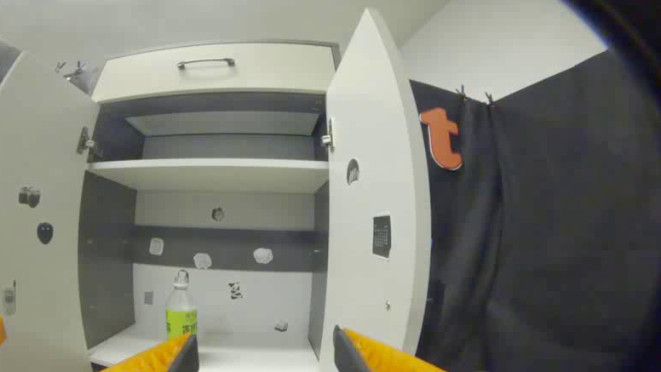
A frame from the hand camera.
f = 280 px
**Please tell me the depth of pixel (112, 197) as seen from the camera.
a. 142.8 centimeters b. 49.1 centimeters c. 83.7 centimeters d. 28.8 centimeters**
b.

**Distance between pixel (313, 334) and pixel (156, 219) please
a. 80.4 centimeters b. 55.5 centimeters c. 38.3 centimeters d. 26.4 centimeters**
b.

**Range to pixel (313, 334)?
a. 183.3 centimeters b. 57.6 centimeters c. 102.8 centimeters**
b.

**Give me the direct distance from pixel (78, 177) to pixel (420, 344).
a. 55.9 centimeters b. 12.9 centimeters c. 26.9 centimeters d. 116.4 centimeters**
d.

